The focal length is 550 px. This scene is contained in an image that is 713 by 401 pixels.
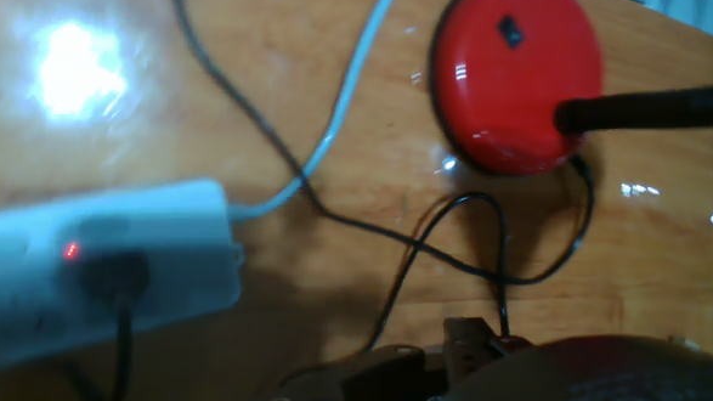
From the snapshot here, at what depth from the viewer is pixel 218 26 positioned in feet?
1.016

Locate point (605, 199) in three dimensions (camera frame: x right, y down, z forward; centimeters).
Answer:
(20.5, 0.0, 44.7)

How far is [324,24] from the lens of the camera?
0.337 meters

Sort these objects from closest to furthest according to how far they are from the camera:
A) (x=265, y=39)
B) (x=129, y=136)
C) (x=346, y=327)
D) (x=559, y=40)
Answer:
(x=129, y=136), (x=265, y=39), (x=346, y=327), (x=559, y=40)

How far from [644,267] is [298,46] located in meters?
0.354

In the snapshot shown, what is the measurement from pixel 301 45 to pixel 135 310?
0.175m

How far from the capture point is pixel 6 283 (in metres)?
0.247

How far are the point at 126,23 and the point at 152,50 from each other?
17mm

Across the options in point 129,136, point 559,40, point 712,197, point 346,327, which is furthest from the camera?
point 712,197

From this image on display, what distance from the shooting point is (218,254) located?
0.286 meters

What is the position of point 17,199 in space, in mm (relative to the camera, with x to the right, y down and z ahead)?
(-166, 0, 275)

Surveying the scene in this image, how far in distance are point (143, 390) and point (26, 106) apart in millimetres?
161

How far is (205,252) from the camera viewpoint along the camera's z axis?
0.283 m

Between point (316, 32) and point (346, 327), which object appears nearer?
point (316, 32)

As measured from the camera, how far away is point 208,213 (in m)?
0.282

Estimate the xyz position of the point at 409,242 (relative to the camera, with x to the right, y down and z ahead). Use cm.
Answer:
(3.6, 2.8, 36.4)

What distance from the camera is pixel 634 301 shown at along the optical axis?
0.473 metres

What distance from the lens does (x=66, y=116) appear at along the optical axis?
281 mm

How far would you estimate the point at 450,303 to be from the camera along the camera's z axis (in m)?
0.389

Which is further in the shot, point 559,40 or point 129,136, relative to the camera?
point 559,40

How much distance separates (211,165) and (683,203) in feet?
1.367

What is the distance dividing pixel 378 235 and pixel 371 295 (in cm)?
4.0

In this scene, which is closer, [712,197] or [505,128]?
[505,128]
